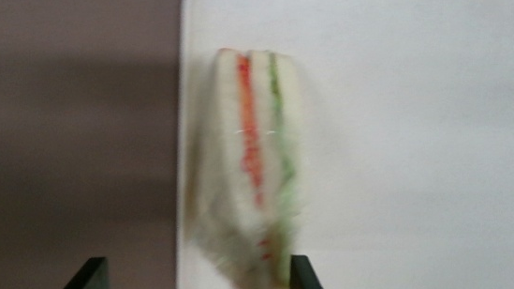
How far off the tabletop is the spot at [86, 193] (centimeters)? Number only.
0.0
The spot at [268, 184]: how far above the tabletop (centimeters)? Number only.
9.4
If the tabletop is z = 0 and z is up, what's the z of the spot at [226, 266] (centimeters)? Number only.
9.7
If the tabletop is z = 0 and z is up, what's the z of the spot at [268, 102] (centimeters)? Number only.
7.2
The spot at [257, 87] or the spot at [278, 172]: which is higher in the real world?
spot at [278, 172]
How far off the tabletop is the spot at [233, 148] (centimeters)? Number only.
8.6
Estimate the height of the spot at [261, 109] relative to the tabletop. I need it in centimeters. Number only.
7.5
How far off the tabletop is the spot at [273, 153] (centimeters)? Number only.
8.7
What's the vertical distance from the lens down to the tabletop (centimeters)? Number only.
25.0
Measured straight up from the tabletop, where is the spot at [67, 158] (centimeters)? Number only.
0.0
